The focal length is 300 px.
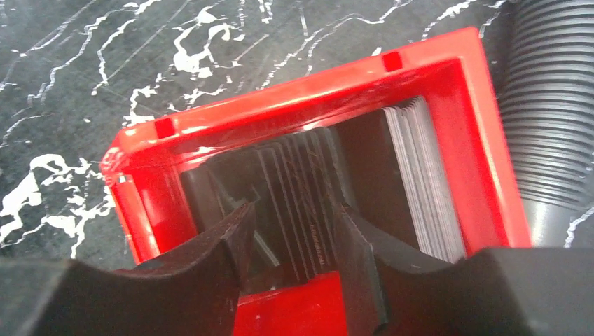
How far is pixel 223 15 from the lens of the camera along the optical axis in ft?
0.613

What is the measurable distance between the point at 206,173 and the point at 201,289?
106 mm

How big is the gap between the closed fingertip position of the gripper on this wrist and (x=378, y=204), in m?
0.049

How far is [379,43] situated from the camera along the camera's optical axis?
0.625 ft

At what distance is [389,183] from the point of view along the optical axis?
15.5 cm

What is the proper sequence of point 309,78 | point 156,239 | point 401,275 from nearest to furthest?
point 401,275 < point 309,78 < point 156,239

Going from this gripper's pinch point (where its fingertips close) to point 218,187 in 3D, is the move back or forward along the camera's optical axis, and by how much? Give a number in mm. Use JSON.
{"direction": "forward", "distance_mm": 34}

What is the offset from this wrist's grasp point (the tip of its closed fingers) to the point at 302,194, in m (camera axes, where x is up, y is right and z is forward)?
(0.005, 0.005, 0.035)

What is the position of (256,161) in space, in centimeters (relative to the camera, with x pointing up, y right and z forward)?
(0.6, -2.4, 18.1)

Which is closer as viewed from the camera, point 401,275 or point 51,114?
point 401,275

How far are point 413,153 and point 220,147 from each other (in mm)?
102

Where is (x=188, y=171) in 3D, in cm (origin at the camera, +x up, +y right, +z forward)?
(0.0, -6.6, 18.3)

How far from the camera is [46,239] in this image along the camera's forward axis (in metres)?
0.190

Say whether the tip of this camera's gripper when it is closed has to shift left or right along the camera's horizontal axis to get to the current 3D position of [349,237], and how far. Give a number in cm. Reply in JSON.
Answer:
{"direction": "right", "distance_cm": 2.2}

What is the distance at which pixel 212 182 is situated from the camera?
183mm

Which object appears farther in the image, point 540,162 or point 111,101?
point 111,101

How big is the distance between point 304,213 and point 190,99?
0.100 metres

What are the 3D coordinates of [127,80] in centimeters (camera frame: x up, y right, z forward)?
(5.6, -10.5, 18.7)

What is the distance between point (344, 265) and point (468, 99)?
85 mm

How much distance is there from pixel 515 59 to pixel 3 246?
32.9 cm

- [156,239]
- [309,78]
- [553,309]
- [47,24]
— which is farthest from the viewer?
[47,24]

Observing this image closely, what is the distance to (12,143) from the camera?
7.35 inches

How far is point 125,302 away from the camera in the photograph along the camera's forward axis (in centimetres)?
5.0

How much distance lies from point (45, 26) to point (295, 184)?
0.181m

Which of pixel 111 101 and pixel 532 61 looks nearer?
pixel 532 61

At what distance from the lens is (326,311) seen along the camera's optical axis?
0.160 meters

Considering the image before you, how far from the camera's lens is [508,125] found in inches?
6.56
